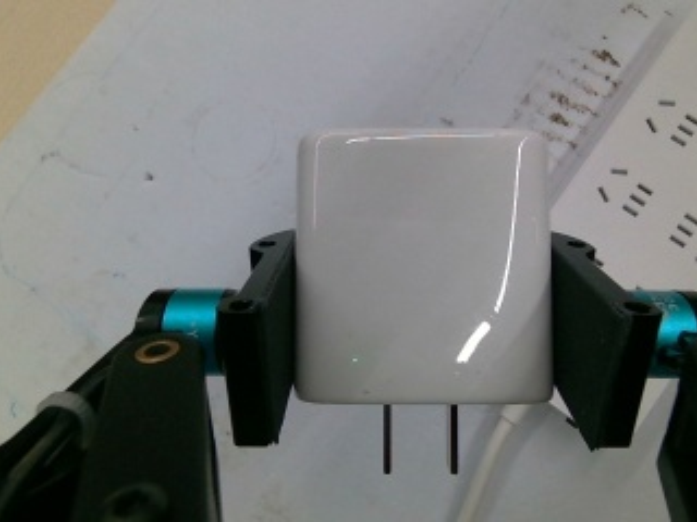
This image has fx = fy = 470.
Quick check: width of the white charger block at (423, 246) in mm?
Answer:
48 millimetres or so.
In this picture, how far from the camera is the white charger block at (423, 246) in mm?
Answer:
The camera is 87 millimetres from the white charger block at (423, 246).
